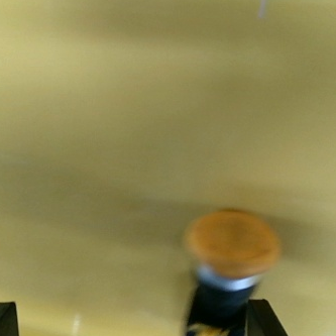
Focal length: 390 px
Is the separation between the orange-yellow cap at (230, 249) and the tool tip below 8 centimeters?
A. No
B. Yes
B.
